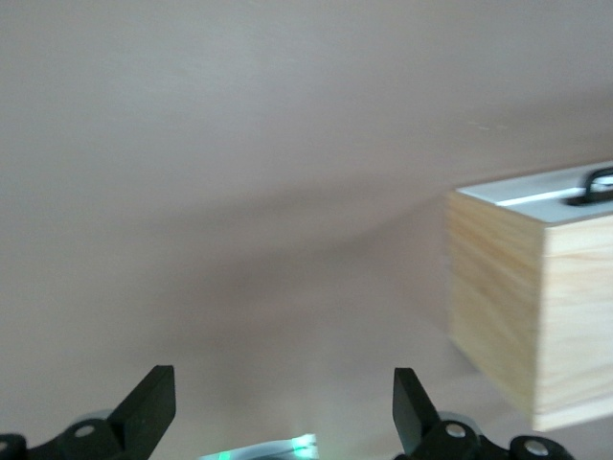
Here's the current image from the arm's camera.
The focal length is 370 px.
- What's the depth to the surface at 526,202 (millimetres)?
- 441 mm
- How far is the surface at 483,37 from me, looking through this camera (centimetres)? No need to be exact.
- 49 cm
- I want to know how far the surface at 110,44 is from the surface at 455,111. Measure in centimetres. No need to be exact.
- 44 cm
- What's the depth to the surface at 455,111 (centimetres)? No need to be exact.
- 51 cm
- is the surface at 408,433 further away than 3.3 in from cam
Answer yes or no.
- Yes
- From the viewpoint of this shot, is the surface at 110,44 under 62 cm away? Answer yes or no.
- Yes
